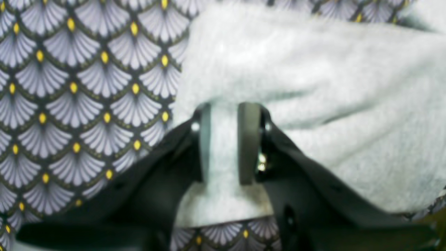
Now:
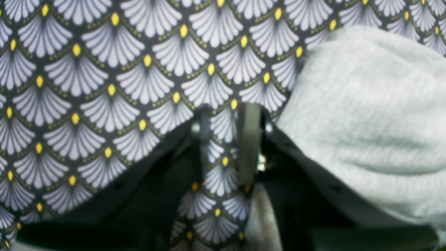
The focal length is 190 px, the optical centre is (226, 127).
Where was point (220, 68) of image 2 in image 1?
[110, 57]
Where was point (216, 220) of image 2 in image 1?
hidden
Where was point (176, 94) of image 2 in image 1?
[70, 86]
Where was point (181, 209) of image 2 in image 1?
hidden
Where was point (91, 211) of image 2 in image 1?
on the gripper
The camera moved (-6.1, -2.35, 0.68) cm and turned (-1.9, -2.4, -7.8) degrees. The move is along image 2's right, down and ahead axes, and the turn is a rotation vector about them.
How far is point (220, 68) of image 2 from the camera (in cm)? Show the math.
Match in image 1: (110, 57)
Lens distortion: small
Corrected for the turn = (110, 57) rotated by (1.9, 2.4, 7.8) degrees = (130, 37)
Parallax in x = 130 − 220 = -90 px
Pixels from centre = 130 − 226 = -96 px
Depth = (focal length × move right − pixels from centre × move ahead) / parallax = (190 × (-6.1) − (-96) × 0.68) / (-90) = (-1159 − (-65.28)) / (-90) = -1093.72 / (-90) = 12.2 cm
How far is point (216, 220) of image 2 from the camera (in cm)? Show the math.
Match in image 1: hidden, so can't triangulate
Estimated depth ≈ 13.8 cm
